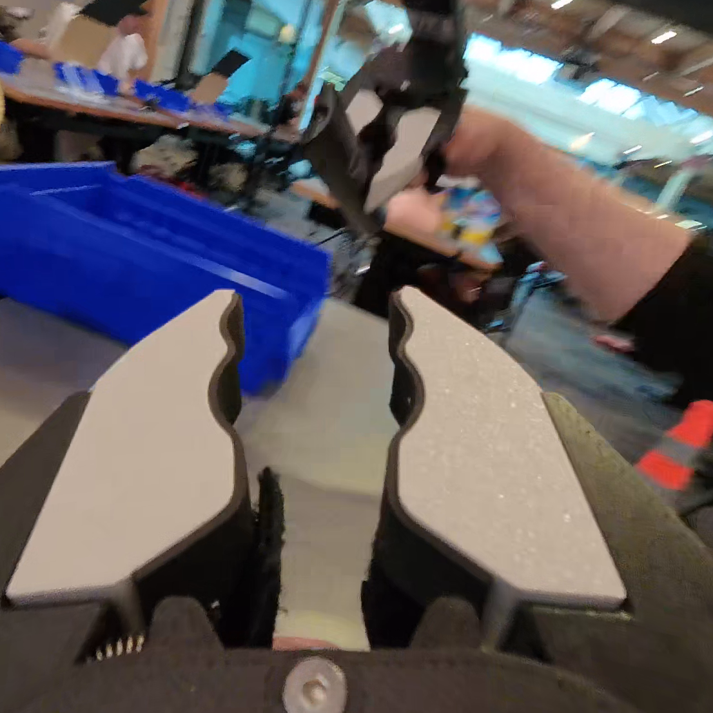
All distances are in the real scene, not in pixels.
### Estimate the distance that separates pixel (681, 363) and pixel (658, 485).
112 centimeters

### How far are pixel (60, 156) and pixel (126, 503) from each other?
321 centimeters

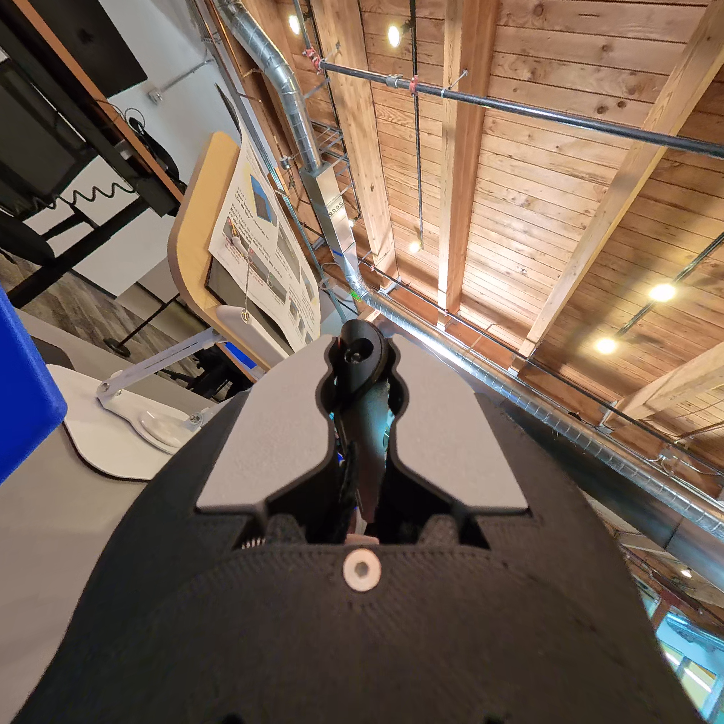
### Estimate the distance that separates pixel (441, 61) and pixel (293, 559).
337 centimeters

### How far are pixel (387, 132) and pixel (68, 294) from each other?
363 centimeters

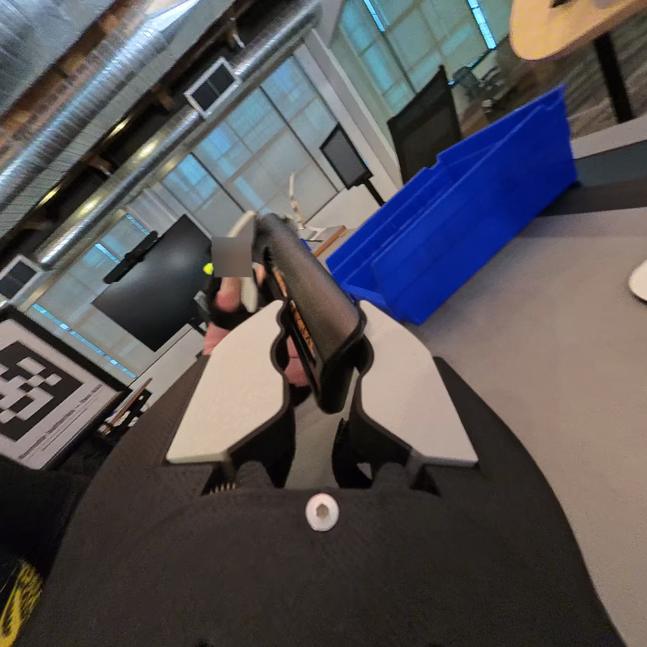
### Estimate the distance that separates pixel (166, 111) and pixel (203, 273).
232 centimeters

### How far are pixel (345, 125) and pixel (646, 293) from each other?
559 centimeters

